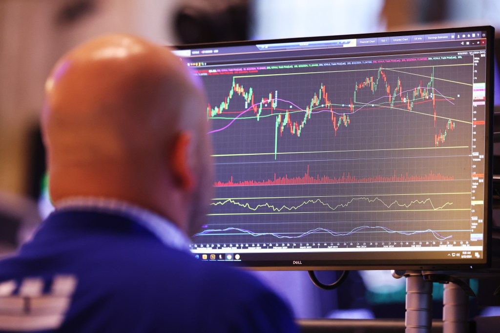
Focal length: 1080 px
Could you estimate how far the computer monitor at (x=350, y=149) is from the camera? Its depth is about 149.4 cm.
